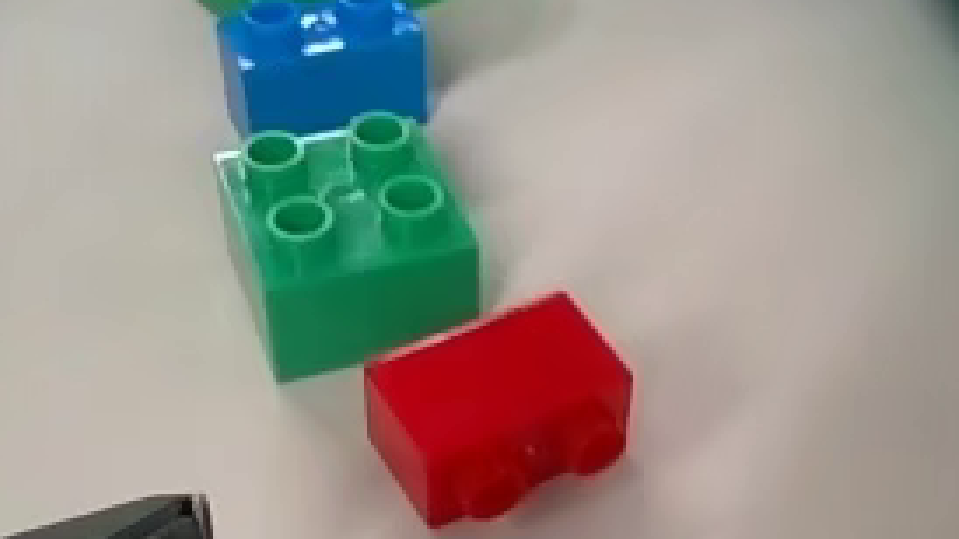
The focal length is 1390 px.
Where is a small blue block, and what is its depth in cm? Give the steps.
Position in the image: (313, 68)
Endpoints: (225, 70), (423, 46)
Size in pixels = √((423 − 225)² + (70 − 46)²) = 199 px
True size ≈ 3.3 cm
Distance = focal length × true size ÷ size in pixels = 1390 × 3.3 ÷ 199 = 23.1 cm
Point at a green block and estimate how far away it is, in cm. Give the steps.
Position in the image: (344, 225)
Endpoints: (243, 270), (454, 197)
Size in pixels = √((454 − 243)² + (270 − 197)²) = 223 px
True size ≈ 3.3 cm
Distance = focal length × true size ÷ size in pixels = 1390 × 3.3 ÷ 223 = 20.6 cm
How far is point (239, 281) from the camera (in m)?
0.22
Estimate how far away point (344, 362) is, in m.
0.21
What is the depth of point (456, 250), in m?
0.20
